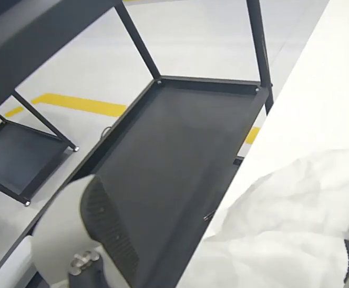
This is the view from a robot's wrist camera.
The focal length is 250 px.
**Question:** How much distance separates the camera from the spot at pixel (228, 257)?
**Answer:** 15.0 cm

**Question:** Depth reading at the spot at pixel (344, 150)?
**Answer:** 16.3 cm

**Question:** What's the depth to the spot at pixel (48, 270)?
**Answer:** 8.4 cm

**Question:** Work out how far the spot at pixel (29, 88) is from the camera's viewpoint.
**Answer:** 221.6 cm

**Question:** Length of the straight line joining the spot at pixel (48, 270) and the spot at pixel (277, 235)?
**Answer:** 12.4 cm

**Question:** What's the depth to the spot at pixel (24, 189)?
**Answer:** 134.2 cm

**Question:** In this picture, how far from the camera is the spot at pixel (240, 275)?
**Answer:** 13.9 cm

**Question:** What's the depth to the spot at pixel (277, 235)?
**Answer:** 14.7 cm

